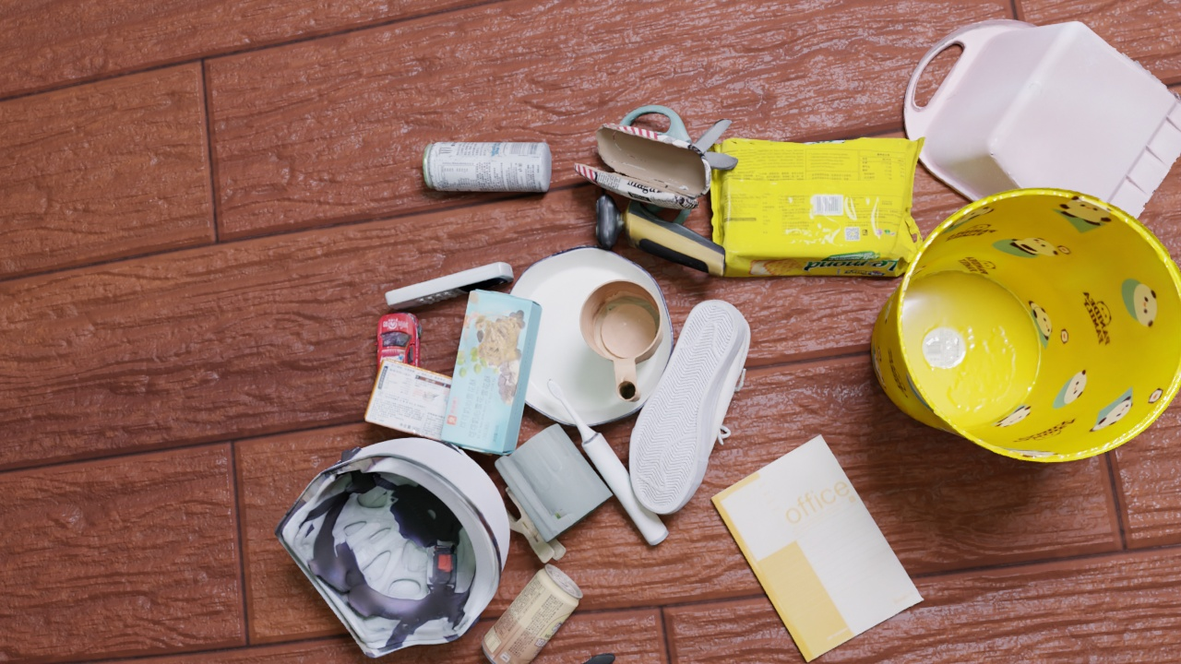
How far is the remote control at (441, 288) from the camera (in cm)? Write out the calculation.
Opposite edges: (387, 304), (512, 270)
Physical size across the view ≈ 15.4 cm
Size in pixels = sqrt((512 - 387)^2 + (304 - 270)^2) = 130 px
Focal length ≈ 850 px
Distance = focal length * physical size / size in pixels = 850 * 15.4 / 130 = 100.7 cm
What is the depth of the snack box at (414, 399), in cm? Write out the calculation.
Opposite edges: (372, 392), (445, 413)
Physical size across the view ≈ 8.9 cm
Size in pixels = sqrt((445 - 372)^2 + (413 - 392)^2) = 76 px
Distance = focal length * physical size / size in pixels = 850 * 8.9 / 76 = 99.5 cm
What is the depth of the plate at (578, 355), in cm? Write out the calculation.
Opposite edges: (590, 246), (590, 425)
Physical size across the view ≈ 20.8 cm
Size in pixels = 425 - 246 = 179 px
Distance = focal length * physical size / size in pixels = 850 * 20.8 / 179 = 98.8 cm
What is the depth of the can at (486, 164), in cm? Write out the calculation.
Opposite edges: (422, 167), (551, 167)
Physical size across the view ≈ 15.4 cm
Size in pixels = 551 - 422 = 129 px
Distance = focal length * physical size / size in pixels = 850 * 15.4 / 129 = 101.5 cm
